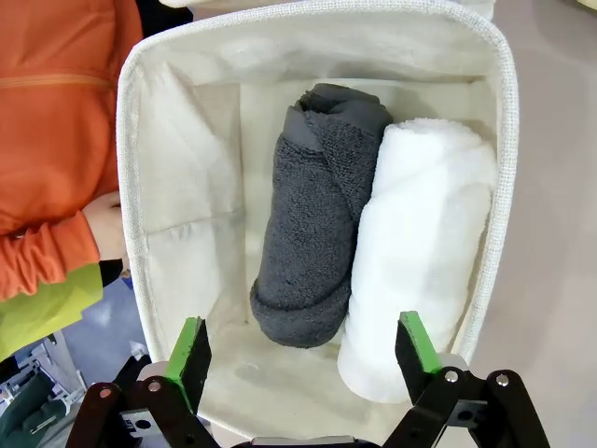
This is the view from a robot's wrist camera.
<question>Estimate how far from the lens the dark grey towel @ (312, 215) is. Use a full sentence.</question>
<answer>The distance between the lens and the dark grey towel @ (312, 215) is 22.1 centimeters.</answer>
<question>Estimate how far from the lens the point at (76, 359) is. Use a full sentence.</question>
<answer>The distance between the lens and the point at (76, 359) is 260.5 centimeters.</answer>
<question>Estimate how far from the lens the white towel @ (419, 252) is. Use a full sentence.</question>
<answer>The distance between the lens and the white towel @ (419, 252) is 18.4 centimeters.</answer>
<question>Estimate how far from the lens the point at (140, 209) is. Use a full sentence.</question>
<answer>The distance between the lens and the point at (140, 209) is 21.6 centimeters.</answer>
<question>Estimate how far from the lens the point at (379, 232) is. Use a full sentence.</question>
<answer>The distance between the lens and the point at (379, 232) is 19.4 centimeters.</answer>
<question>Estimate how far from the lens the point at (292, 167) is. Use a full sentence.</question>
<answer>The distance between the lens and the point at (292, 167) is 21.2 centimeters.</answer>
